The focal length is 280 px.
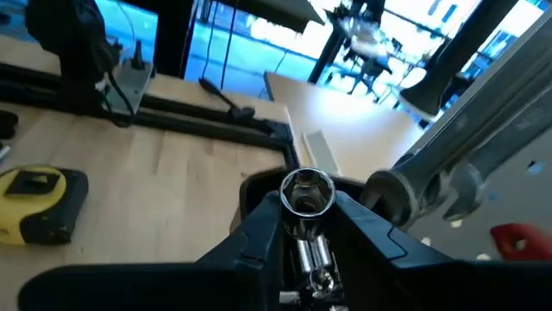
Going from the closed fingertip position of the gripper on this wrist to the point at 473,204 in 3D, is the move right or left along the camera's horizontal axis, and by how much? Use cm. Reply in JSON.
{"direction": "right", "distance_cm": 7.4}

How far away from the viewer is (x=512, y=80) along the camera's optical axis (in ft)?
0.288

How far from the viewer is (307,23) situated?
893mm

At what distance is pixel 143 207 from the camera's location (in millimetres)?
375

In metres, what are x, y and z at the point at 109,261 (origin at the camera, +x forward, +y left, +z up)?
(0.312, 0.192, -0.117)

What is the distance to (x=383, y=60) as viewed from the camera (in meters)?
2.773

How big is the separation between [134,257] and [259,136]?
0.324 m

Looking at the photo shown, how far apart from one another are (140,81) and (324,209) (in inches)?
21.94

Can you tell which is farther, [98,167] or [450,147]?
[98,167]

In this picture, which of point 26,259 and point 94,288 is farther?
point 26,259

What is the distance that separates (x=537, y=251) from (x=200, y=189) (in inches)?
15.57

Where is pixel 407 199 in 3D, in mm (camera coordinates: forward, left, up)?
(107, -49, -16)

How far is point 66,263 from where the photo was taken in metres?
0.295

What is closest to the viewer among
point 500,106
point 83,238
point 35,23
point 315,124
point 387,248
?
point 387,248

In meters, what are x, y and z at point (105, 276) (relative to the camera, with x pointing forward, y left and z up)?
(0.035, 0.022, -0.015)

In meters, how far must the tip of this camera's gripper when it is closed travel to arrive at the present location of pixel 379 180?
0.036

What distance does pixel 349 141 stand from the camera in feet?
2.898

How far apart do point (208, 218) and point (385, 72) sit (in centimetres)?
291.7

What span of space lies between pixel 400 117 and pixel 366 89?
1839 millimetres

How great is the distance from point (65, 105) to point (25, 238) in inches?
9.57

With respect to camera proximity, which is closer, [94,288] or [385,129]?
[94,288]

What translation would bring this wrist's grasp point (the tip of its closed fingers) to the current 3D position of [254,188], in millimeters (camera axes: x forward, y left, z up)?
(68, 27, -1)

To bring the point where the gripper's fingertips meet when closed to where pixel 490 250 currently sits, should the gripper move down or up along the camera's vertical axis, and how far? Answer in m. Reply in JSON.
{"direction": "down", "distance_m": 0.033}

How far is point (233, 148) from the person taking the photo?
1.765 ft

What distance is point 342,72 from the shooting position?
115.23 inches

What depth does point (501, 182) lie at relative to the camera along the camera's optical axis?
0.508 ft

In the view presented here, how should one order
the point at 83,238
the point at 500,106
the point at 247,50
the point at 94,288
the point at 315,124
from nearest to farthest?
the point at 94,288 < the point at 500,106 < the point at 83,238 < the point at 315,124 < the point at 247,50
